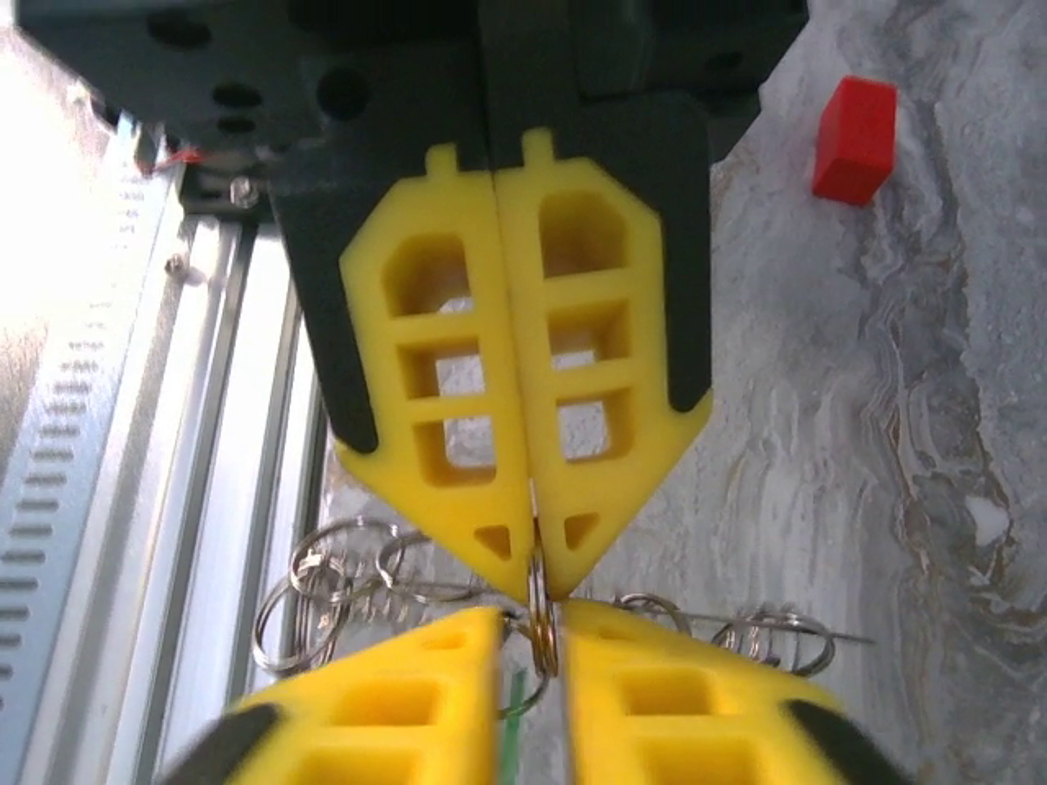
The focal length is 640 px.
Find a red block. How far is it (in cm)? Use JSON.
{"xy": [856, 131], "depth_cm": 32.4}
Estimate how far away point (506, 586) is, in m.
0.092
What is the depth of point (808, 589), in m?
0.265
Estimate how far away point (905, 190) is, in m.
0.348
